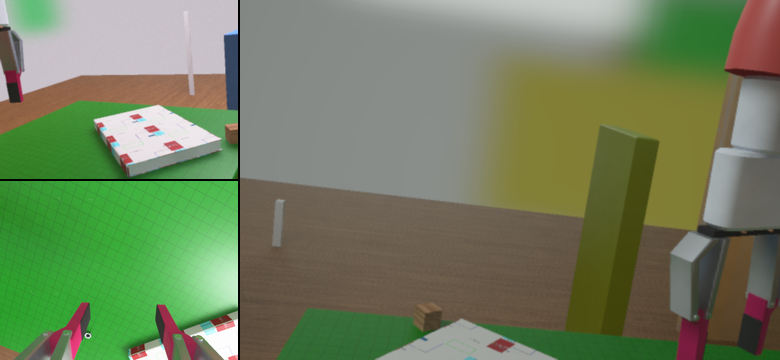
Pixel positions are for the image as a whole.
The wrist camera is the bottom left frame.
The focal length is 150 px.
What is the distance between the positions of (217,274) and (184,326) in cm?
11.9

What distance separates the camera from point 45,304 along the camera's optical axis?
11.95 inches

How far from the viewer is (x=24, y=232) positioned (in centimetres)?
26.3

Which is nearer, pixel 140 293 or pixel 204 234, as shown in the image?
pixel 204 234

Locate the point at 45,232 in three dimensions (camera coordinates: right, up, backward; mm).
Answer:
(-129, 66, -260)

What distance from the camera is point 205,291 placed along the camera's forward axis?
27.2 centimetres

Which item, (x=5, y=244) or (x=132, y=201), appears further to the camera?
(x=5, y=244)

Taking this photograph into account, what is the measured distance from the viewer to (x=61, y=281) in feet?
0.938

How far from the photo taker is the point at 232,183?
0.220m

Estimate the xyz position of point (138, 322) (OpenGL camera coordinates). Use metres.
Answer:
(0.039, -0.104, -0.301)

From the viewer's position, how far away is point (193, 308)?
0.284m

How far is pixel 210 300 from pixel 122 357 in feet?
0.715

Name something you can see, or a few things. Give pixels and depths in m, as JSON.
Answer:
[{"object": "nut", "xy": [87, 335], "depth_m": 0.316}]

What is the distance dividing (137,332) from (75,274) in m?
0.173

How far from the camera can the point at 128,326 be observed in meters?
0.305

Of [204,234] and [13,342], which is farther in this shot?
[13,342]

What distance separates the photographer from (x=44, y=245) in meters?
0.267

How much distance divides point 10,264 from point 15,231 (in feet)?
0.213
